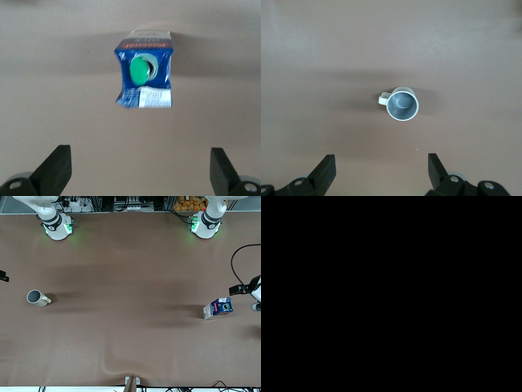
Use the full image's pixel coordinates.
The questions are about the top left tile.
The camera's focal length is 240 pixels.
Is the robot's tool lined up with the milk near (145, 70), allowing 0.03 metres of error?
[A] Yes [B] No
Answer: B
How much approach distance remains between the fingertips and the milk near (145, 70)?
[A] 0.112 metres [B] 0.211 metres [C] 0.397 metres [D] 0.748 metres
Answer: A
